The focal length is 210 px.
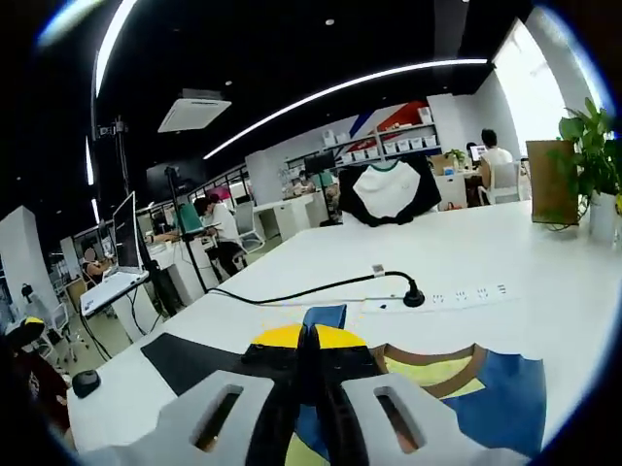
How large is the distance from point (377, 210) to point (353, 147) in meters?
4.57

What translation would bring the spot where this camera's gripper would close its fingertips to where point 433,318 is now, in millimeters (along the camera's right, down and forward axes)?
(171, 71, 110)

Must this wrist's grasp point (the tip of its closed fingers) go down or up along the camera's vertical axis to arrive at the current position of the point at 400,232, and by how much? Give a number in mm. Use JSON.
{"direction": "up", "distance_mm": 55}

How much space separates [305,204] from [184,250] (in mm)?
2404

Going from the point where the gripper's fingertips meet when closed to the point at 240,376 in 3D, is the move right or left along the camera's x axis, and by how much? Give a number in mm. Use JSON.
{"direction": "left", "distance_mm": 35}

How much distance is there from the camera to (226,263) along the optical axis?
6.798 feet

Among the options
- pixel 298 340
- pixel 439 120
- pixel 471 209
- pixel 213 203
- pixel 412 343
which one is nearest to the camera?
pixel 298 340

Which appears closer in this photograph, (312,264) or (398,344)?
(398,344)

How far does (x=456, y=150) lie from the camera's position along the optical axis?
2.14m

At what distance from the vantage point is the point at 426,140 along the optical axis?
372.7 cm

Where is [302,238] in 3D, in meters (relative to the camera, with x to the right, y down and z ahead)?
(-0.027, 0.026, 0.892)

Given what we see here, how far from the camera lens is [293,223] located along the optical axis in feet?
11.18

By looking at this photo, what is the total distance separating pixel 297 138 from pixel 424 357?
19.798ft

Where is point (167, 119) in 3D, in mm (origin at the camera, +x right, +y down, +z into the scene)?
(-2060, -1643, 2117)

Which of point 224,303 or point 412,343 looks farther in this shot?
point 224,303

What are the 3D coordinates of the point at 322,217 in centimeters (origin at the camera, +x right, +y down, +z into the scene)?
(26.7, -29.1, 412.5)

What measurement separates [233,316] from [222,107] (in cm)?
321.1

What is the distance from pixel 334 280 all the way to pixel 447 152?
2.82 m

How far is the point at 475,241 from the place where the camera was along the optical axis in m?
0.40

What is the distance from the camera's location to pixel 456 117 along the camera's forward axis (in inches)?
126.44

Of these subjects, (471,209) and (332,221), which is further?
(332,221)

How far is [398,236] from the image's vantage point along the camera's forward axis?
59.9 centimetres

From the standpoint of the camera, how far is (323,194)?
4.11 meters

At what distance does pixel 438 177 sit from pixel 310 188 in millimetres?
2857

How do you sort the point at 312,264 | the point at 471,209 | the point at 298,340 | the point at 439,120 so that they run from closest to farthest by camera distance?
the point at 298,340 < the point at 312,264 < the point at 471,209 < the point at 439,120

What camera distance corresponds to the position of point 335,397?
0.05m

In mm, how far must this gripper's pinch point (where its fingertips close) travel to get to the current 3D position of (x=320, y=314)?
18
